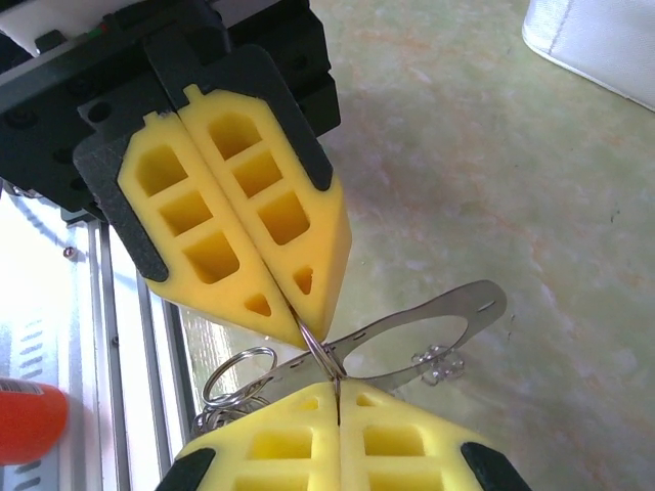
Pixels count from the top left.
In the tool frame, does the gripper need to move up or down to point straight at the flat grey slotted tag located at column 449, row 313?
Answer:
Down
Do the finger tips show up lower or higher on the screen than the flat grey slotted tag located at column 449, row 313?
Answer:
Lower
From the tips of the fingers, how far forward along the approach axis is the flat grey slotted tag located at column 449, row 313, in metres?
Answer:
About 0.166 m
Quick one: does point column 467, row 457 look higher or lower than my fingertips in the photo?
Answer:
Lower
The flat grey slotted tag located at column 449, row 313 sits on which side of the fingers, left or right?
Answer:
Right
